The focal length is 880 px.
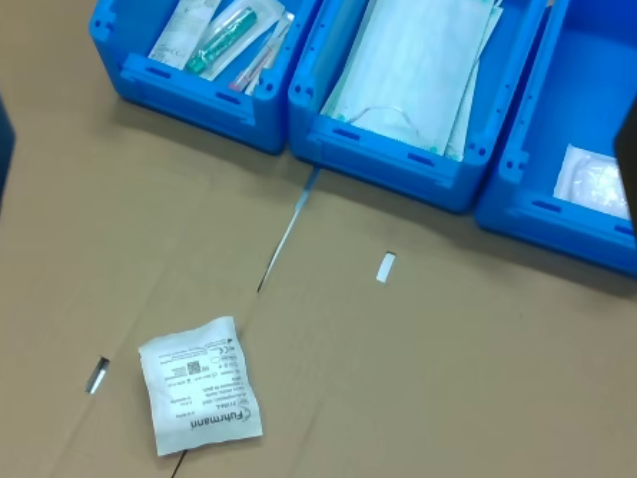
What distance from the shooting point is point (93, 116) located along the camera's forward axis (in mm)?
732

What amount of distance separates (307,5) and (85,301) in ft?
0.894

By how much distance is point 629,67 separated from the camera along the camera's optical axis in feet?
2.511

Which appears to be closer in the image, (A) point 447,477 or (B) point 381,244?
(A) point 447,477

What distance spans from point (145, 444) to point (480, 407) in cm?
23.8

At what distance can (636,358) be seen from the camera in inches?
26.19

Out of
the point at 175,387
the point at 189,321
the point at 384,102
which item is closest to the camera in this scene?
the point at 175,387

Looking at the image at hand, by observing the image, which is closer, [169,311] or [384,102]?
[169,311]

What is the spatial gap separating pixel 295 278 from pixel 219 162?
0.121 meters

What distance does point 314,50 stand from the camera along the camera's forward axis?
2.062 feet

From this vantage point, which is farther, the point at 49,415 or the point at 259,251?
the point at 259,251

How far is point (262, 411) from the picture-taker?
24.57 inches

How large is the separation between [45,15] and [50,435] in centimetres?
38.2

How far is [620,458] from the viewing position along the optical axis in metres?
0.629

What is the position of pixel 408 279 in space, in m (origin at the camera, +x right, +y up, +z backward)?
(0.069, -0.031, -0.682)

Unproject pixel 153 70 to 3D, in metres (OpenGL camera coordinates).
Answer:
(-0.129, 0.132, -0.687)

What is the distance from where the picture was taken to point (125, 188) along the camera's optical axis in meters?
0.702

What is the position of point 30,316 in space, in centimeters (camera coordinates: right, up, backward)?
(-21.1, -5.7, -64.4)

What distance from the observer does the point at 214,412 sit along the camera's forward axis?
23.35 inches

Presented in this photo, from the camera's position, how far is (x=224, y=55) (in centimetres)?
74.6

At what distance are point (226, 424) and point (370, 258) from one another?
177mm

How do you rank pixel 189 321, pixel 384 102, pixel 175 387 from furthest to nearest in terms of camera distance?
1. pixel 384 102
2. pixel 189 321
3. pixel 175 387

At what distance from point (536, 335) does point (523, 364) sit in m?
0.026
